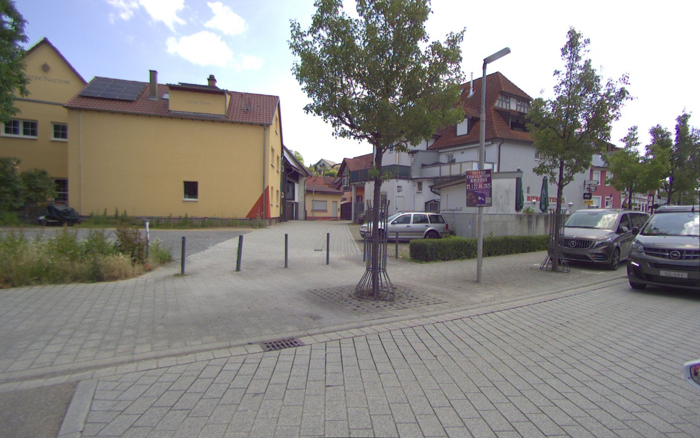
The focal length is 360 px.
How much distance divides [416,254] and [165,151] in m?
18.4

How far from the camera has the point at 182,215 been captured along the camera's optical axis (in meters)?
22.2

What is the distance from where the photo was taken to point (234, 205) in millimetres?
23974

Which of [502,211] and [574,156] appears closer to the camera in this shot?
[574,156]

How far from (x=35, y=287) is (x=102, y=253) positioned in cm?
139

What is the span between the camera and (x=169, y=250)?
10.7 m

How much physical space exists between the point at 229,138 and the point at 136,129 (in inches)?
216

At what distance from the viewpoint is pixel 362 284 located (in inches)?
310

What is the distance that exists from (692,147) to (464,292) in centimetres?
1968

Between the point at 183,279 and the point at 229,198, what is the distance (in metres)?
16.7

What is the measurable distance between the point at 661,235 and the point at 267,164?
2121cm

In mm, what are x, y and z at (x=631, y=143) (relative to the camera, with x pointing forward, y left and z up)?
(15052, -11683, 3161)

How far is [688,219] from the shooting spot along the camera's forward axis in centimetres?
1025

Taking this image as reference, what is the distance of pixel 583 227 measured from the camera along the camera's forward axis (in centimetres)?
1184

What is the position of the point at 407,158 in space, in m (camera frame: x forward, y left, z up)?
(33.60, -5.13, 5.66)

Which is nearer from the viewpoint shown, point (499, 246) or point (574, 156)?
point (574, 156)

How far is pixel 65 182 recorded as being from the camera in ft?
84.5

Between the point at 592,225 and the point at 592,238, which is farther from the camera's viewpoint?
the point at 592,225

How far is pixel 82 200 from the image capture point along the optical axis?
70.8 feet

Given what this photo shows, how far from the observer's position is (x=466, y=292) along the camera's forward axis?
291 inches

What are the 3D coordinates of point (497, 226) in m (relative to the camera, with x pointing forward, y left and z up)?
(16.03, -6.46, -0.23)

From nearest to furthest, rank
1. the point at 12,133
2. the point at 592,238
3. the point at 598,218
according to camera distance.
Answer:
the point at 592,238
the point at 598,218
the point at 12,133

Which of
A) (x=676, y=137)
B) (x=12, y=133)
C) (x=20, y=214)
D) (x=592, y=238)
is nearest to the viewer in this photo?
(x=592, y=238)
